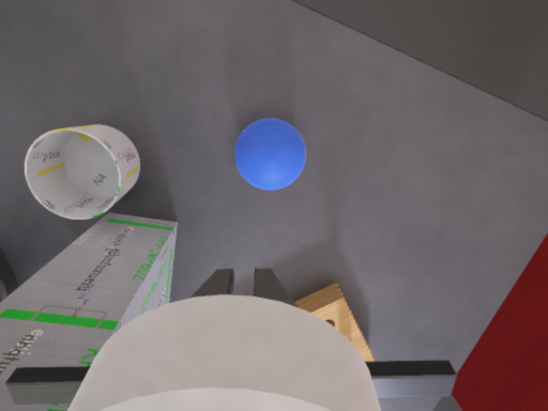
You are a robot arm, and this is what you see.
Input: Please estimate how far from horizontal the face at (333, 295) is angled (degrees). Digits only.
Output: 89
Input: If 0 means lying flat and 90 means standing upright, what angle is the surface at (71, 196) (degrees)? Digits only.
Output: 88
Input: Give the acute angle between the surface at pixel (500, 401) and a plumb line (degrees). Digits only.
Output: 0
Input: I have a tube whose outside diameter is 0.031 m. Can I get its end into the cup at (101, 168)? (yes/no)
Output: yes
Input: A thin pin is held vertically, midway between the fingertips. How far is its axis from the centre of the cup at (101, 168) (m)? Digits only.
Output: 0.127
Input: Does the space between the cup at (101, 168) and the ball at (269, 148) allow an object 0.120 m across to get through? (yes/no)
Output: no
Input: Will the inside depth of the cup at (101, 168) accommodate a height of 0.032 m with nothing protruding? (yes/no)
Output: yes
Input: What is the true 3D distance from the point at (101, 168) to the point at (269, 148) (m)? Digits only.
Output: 0.153
